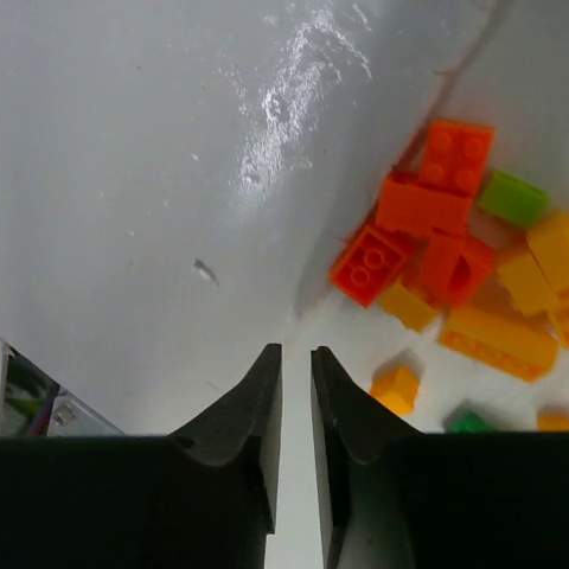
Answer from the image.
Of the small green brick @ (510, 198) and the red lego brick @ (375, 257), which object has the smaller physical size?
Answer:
the small green brick
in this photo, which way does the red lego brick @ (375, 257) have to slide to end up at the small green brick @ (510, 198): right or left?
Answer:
right
